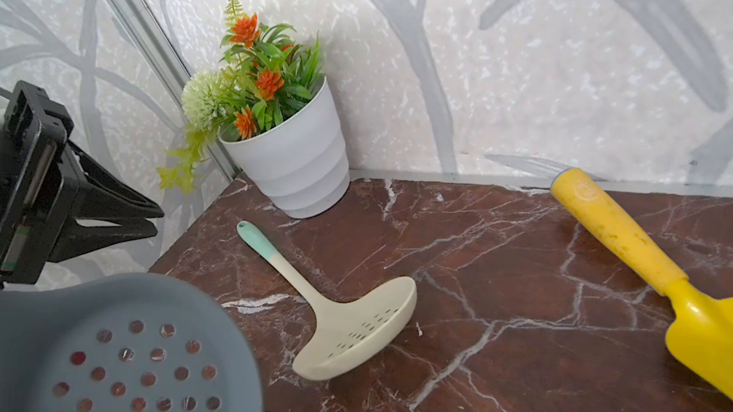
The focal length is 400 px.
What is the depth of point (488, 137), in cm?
38.9
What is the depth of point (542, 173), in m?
0.375
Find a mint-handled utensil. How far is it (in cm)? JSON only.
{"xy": [380, 319], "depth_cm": 28.1}
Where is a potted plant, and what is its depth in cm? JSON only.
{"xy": [260, 104], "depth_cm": 37.5}
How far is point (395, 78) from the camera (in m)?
0.407
